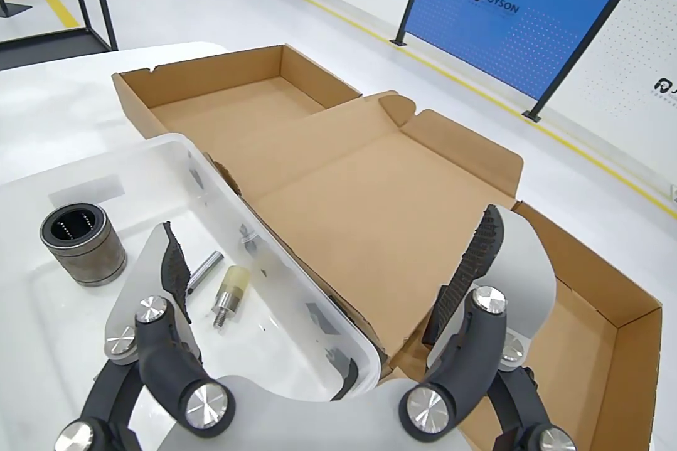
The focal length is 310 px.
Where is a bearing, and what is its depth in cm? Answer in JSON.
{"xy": [83, 243], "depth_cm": 25.6}
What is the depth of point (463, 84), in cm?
237.3
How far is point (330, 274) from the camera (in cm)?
29.0
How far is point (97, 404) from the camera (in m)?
0.074
